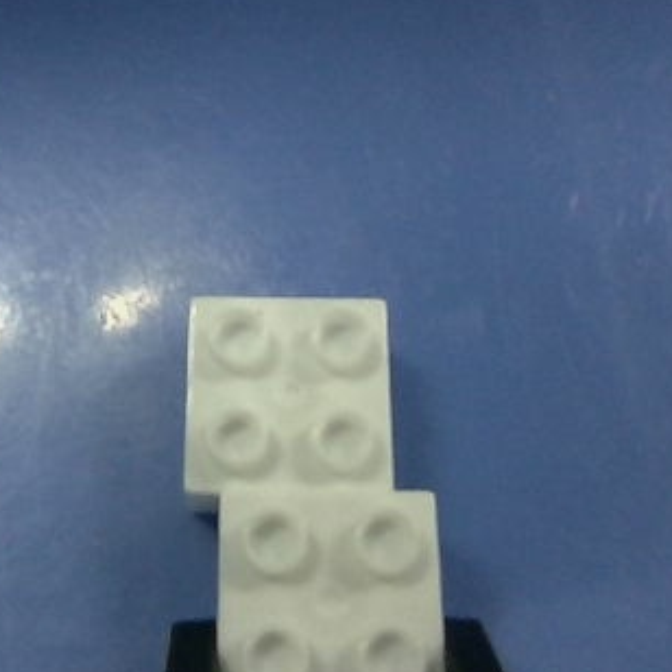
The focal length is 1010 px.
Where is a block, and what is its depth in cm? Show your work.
Pixel: (330, 633)
Endpoints: (219, 603), (439, 603)
Size in the image = 439 - 219 = 220 px
Physical size ≈ 3.1 cm
Distance from the camera = focal length × physical size / size in the image = 1010 × 3.1 / 220 = 14.2 cm
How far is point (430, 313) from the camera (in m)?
0.18
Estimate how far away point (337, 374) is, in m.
0.16
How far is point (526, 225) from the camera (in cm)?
19.0
